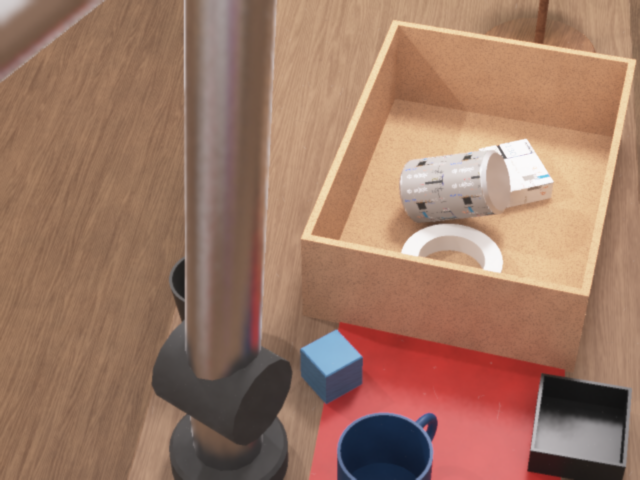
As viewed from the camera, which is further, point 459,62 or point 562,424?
point 459,62

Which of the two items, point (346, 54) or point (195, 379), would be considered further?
point (346, 54)

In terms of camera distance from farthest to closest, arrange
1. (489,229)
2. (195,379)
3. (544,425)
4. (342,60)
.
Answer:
(342,60), (489,229), (544,425), (195,379)

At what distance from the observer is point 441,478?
1.327 meters

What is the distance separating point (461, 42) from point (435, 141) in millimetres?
127

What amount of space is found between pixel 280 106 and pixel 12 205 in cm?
101.1

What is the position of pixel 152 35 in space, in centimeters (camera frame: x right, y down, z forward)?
(-37.1, -45.3, 297.2)

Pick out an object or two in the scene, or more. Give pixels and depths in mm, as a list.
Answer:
- tray [580, 429]: 1365 mm
- mug [387, 448]: 1318 mm

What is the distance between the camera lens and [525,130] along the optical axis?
1.700 meters

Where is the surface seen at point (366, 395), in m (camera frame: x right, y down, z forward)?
(0.049, 0.162, 1.402)

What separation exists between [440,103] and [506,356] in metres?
0.423

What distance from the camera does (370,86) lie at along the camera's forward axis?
1.578 metres

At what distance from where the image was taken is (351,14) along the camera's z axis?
6.180 feet

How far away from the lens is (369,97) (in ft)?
5.159

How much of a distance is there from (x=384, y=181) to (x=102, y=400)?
2.729ft

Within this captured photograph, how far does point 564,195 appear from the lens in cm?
161.4

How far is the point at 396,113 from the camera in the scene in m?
1.725

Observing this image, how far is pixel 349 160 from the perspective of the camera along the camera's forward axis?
1.529 metres
